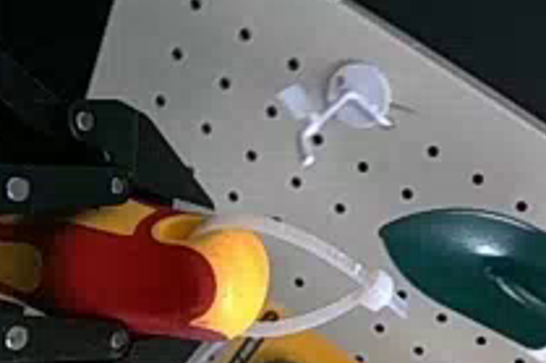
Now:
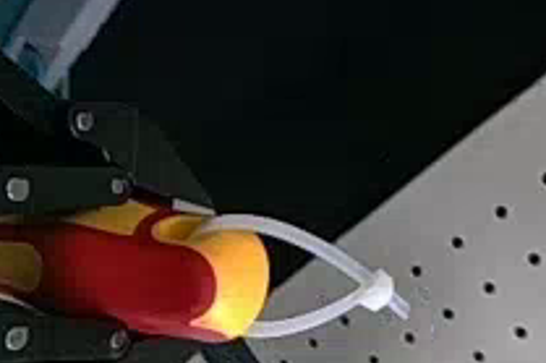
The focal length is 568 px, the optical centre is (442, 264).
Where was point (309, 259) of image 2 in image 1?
hidden
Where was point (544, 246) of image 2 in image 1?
[207, 114]
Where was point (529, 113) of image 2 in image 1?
[131, 5]
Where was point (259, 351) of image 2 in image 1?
hidden
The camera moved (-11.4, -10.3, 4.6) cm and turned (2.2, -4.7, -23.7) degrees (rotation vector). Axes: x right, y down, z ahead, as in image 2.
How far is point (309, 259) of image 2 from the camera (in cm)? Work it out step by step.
Match in image 1: hidden, so can't triangulate
Depth ≈ 34.6 cm
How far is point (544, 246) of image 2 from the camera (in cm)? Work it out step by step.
Match in image 1: (207, 114)
Lens distortion: small
With the camera's turn undone = (207, 114) rotated by (-2.2, 4.7, 23.7) degrees = (333, 71)
Parallax in x = 333 - 544 = -211 px
Pixels from centre = 333 - 442 = -109 px
Depth = (focal length * move right - pixels from centre * move ahead) / parallax = (568 * (-11.4) - (-109) * 4.6) / (-211) = (-6475.2 - (-501.4)) / (-211) = -5973.8 / (-211) = 28.3 cm
